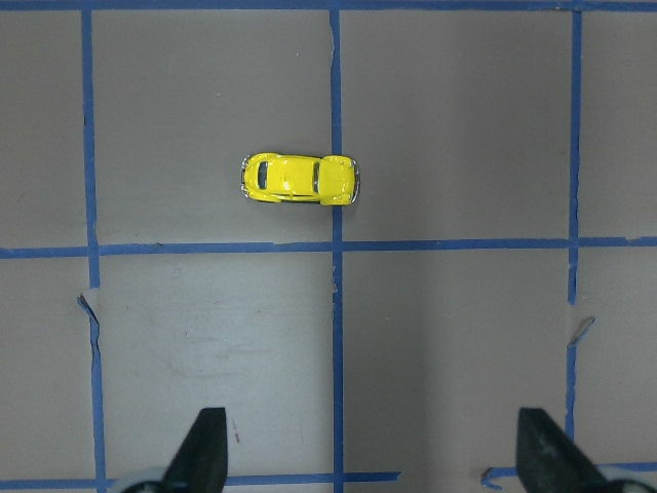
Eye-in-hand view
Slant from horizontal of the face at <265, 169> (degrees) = 19
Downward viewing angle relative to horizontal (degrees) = 86
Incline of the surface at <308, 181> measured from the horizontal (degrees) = 9
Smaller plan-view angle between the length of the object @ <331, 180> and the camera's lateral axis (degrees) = 2
